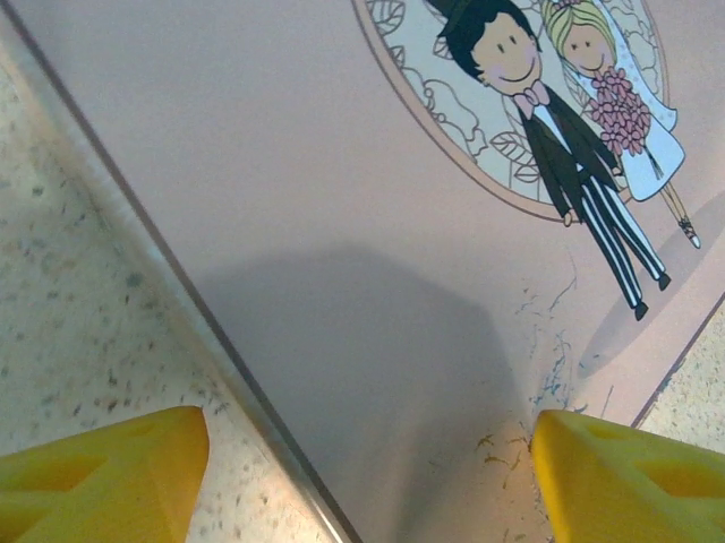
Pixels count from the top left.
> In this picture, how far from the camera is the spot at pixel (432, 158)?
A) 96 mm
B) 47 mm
A) 96 mm
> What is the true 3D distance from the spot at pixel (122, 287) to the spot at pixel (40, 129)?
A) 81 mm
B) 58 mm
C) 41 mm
B) 58 mm
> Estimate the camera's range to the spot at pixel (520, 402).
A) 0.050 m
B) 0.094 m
B) 0.094 m
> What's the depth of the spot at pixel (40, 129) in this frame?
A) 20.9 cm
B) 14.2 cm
B) 14.2 cm
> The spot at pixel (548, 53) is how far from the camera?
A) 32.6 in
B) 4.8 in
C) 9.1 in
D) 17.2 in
B) 4.8 in
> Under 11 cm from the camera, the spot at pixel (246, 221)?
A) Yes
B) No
A) Yes
